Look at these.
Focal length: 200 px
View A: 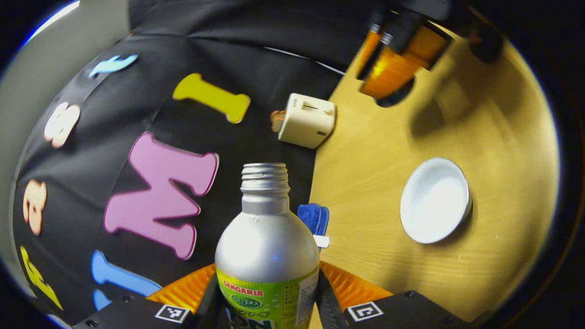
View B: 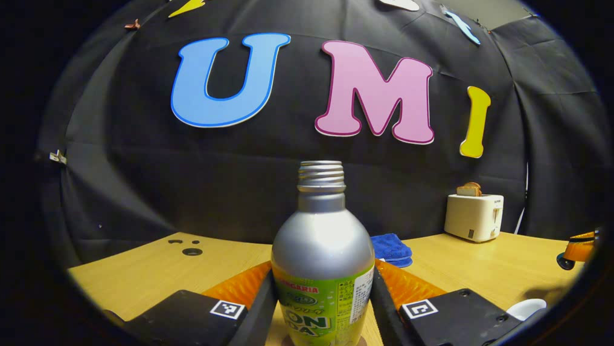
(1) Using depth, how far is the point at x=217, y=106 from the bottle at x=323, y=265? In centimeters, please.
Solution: 45.3
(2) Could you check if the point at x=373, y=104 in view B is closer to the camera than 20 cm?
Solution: no
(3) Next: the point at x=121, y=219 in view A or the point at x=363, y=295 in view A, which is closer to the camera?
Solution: point at x=363, y=295 in view A
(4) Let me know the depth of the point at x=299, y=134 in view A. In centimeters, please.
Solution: 61.1
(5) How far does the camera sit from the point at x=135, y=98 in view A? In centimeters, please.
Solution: 49.3
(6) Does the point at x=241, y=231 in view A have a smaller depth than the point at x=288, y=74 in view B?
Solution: yes
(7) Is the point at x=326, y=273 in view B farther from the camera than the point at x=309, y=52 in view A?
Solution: no
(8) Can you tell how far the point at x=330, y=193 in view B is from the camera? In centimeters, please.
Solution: 9.9
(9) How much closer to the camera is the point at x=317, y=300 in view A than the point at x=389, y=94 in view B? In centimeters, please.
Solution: 33.2
